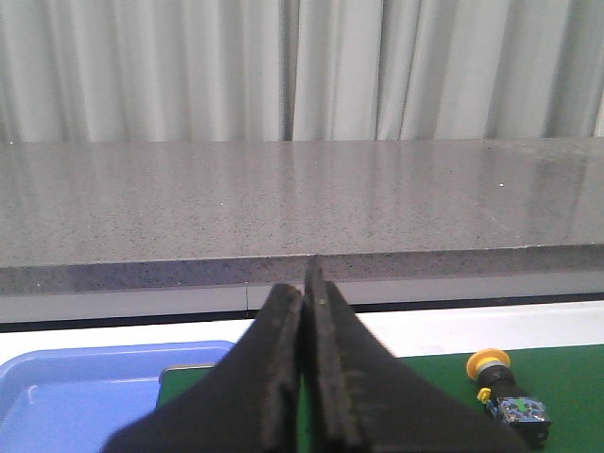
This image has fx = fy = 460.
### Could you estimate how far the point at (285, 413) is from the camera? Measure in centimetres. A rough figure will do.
roughly 7 cm

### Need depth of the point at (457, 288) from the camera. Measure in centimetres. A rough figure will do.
roughly 64 cm

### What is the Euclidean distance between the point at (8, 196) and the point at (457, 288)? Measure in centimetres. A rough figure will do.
roughly 74 cm

